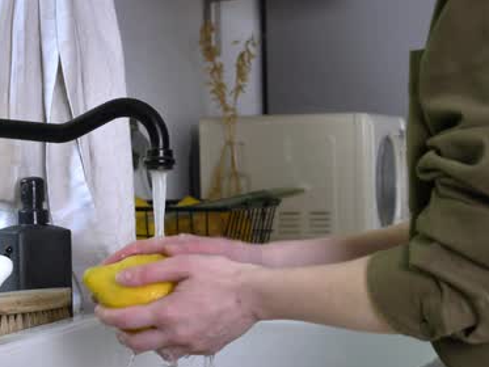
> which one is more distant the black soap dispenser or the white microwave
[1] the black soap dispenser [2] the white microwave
[2] the white microwave
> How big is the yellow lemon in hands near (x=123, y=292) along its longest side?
0.3 ft
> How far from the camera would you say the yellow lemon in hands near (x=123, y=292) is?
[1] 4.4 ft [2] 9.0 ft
[1] 4.4 ft
